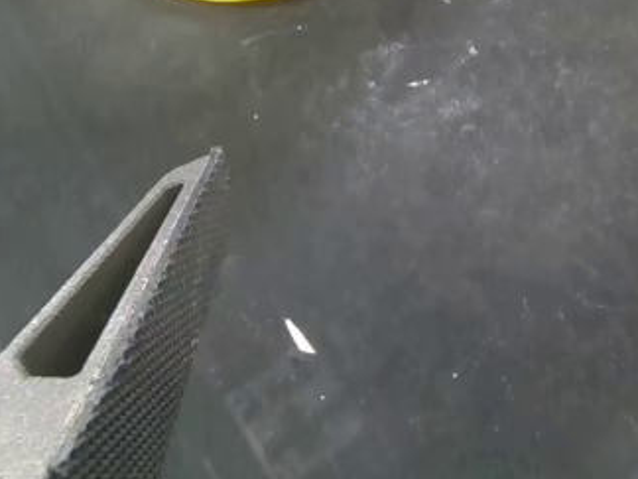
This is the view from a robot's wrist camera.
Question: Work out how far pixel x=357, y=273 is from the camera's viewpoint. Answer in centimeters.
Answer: It's about 31.1 centimeters away.

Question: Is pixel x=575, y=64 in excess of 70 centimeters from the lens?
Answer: No

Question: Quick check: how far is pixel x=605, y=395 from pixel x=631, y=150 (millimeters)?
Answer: Roughly 120 millimeters.

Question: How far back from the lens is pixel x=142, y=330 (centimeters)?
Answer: Somewhere near 9.7 centimeters.

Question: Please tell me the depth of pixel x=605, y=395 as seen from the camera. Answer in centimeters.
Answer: I'd say 25.8 centimeters.

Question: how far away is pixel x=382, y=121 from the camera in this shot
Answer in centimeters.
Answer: I'd estimate 33.9 centimeters.

